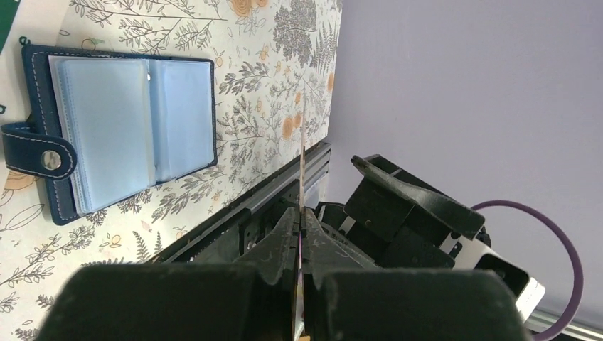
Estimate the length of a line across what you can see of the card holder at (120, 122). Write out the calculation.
Actual size ≈ 10.2 cm
Opposite edges: (103, 207), (116, 52)
Size in pixels = √((116 - 103)² + (207 - 52)²) = 156 px
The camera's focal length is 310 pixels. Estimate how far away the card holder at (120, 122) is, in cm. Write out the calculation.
Distance = focal length · actual size / size in pixels = 310 · 10.2 / 156 = 20.3 cm
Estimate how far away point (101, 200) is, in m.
0.20
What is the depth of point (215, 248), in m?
0.37
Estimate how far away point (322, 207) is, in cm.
47.8
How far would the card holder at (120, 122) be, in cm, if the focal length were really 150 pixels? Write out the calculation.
Distance = focal length · actual size / size in pixels = 150 · 10.2 / 156 = 9.8 cm
